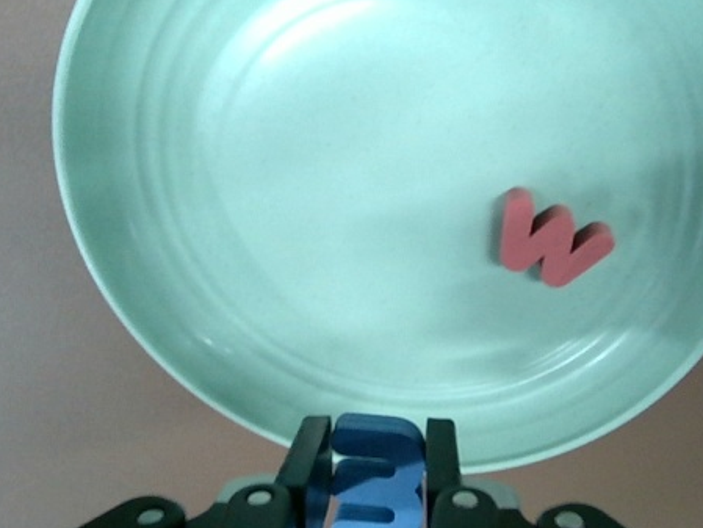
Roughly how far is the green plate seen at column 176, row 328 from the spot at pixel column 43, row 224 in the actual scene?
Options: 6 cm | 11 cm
6 cm

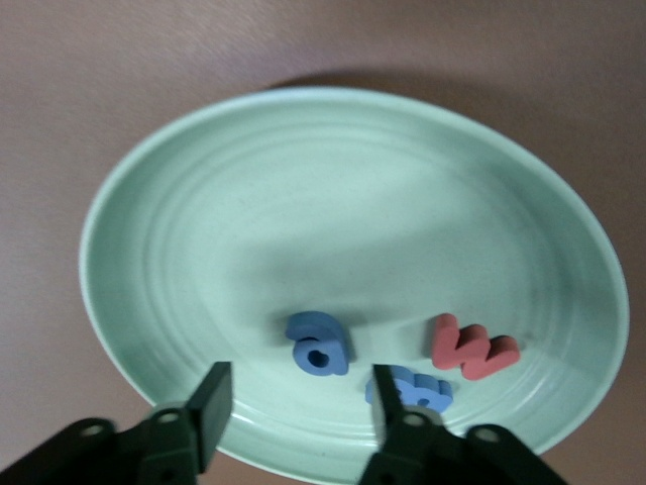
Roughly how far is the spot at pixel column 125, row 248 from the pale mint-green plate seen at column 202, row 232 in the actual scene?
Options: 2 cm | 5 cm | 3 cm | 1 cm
3 cm

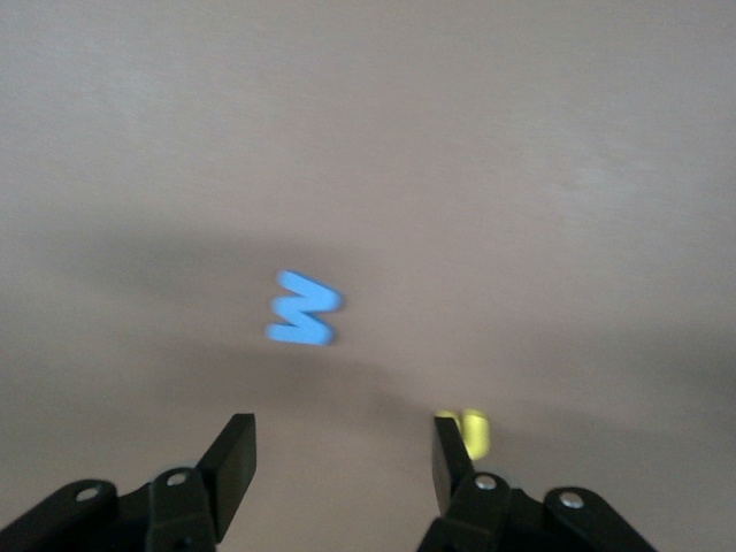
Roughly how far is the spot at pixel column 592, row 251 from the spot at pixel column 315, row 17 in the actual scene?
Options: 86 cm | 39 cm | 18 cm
18 cm

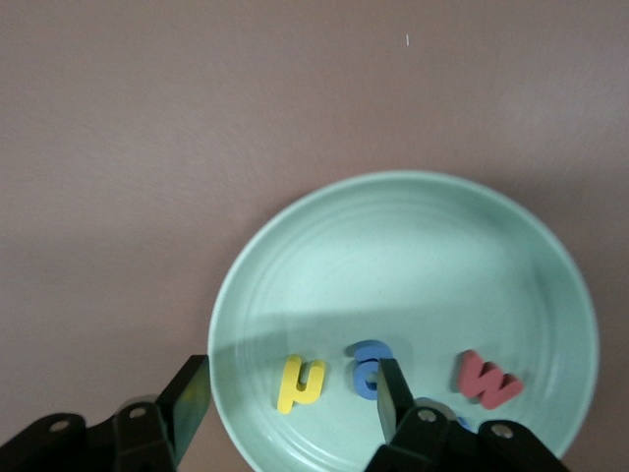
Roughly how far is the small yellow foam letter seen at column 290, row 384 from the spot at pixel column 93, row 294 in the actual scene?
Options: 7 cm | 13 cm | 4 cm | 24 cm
13 cm

